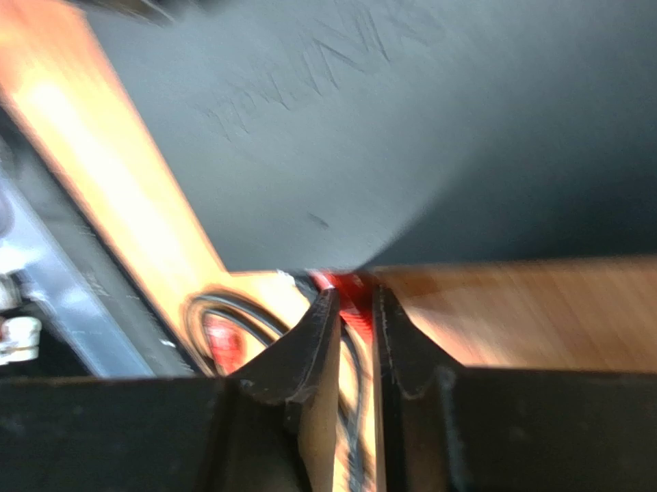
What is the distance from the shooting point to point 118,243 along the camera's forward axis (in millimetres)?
333

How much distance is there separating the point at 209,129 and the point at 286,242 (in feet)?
0.122

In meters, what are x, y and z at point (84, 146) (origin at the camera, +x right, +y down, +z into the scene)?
(-0.146, -0.060, 0.272)

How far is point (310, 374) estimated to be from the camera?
0.077 meters

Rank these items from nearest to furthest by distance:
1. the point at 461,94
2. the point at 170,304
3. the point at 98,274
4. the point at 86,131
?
the point at 461,94 < the point at 86,131 < the point at 170,304 < the point at 98,274

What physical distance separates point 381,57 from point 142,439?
0.069 metres

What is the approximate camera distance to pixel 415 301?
0.467 ft

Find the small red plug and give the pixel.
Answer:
[336,279]

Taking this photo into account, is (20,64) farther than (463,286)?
Yes

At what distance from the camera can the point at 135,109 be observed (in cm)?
14.3

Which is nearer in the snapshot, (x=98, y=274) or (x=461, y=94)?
(x=461, y=94)

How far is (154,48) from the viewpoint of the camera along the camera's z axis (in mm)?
119

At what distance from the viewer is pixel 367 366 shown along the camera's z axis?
3.17 inches

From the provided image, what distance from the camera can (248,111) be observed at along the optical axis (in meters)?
0.107

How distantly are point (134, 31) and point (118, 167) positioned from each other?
0.491 ft

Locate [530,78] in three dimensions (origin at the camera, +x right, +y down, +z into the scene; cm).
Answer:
(2.9, -2.4, 6.2)

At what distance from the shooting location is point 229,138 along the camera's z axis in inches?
4.65

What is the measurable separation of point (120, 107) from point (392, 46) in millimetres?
179
